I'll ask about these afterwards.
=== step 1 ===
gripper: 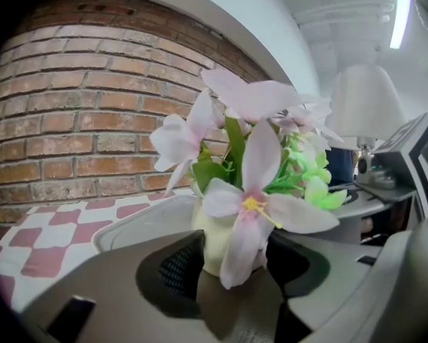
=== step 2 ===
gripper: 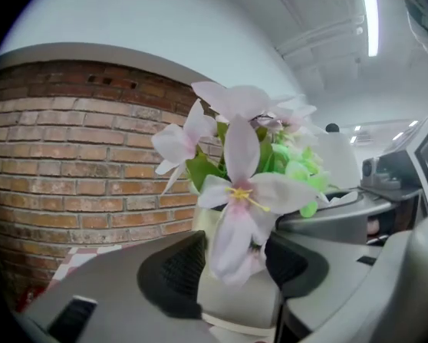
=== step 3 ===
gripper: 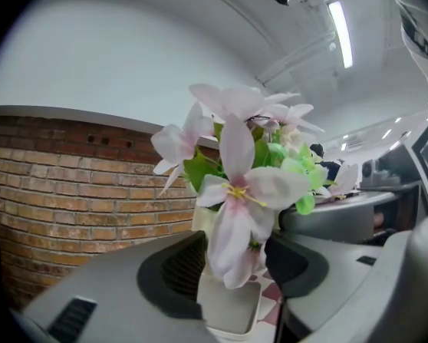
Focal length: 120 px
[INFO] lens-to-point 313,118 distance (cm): 203
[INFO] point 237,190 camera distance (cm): 8
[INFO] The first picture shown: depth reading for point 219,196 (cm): 8
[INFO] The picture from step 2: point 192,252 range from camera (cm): 7
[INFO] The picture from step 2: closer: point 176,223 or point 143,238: point 143,238
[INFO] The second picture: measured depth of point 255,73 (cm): 62
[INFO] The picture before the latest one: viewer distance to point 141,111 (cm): 39
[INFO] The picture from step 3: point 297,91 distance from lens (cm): 176
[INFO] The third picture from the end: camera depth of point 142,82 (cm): 26
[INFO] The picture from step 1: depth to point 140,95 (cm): 27
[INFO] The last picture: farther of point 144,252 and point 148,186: point 148,186
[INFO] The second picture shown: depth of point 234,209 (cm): 8
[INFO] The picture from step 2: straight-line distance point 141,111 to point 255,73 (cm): 74
